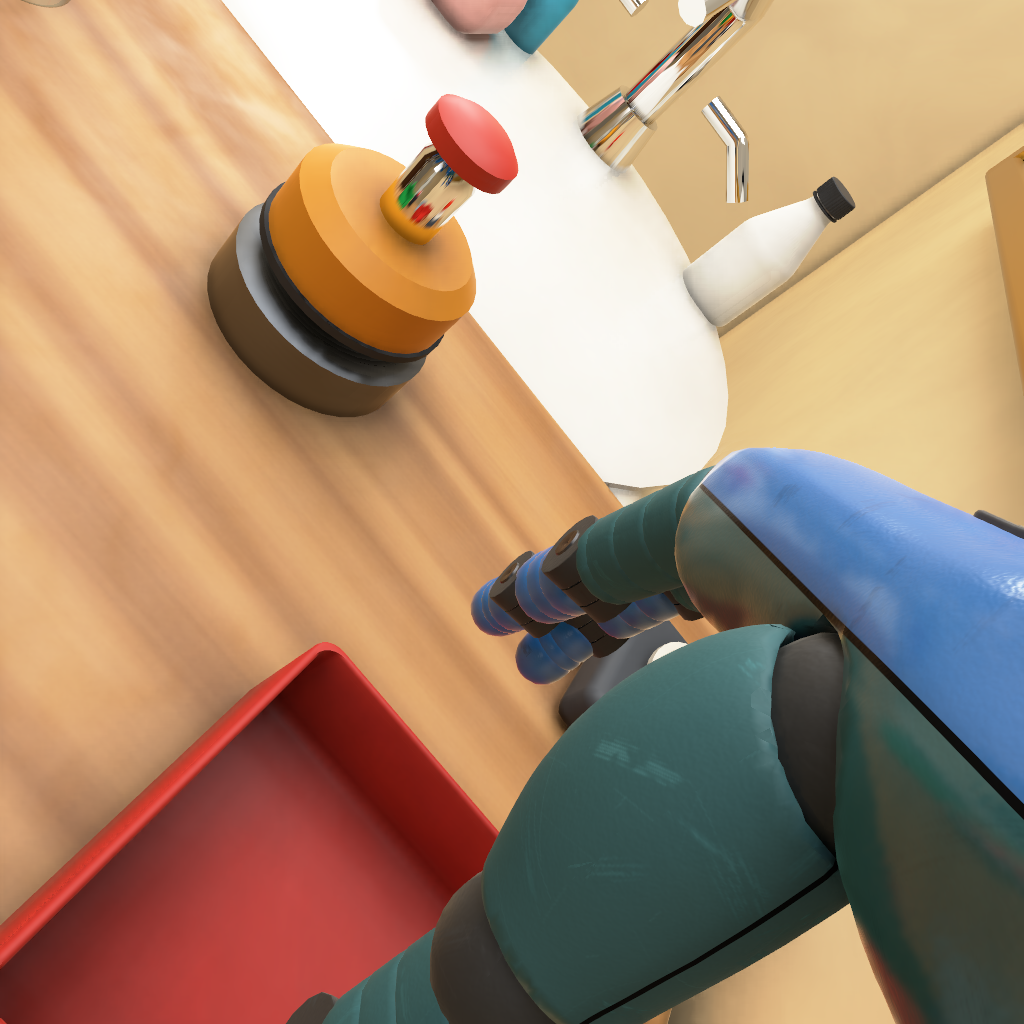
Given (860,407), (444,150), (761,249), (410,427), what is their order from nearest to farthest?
(444,150)
(410,427)
(761,249)
(860,407)

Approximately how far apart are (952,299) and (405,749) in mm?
1039

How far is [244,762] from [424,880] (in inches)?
3.07

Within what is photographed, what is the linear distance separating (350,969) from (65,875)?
4.00 inches

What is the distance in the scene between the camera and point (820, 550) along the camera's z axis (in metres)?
0.094

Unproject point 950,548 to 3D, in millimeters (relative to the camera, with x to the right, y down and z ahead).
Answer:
(41, 3, 82)

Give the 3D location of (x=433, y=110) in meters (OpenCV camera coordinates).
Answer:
(-0.029, -0.149, 0.325)

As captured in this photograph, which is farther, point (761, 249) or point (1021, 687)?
point (761, 249)

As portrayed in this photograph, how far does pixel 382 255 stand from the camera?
0.339m

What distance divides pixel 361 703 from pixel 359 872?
2.36 inches

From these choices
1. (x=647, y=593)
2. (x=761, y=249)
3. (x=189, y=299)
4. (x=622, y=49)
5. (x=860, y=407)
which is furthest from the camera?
(x=622, y=49)

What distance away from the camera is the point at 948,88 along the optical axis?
1951 mm

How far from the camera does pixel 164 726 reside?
27.3 centimetres

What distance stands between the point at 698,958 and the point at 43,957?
0.207 metres

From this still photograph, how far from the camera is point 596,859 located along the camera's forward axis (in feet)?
0.279

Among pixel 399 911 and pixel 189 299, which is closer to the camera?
pixel 399 911

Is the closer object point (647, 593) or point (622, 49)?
point (647, 593)

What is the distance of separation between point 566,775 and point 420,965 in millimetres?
33

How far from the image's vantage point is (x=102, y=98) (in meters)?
0.384

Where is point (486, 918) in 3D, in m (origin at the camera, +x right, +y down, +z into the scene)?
(-0.003, 0.045, 0.096)

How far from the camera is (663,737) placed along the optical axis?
3.32 inches

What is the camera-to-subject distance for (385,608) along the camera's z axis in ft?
1.175

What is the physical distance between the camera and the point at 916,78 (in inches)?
77.43
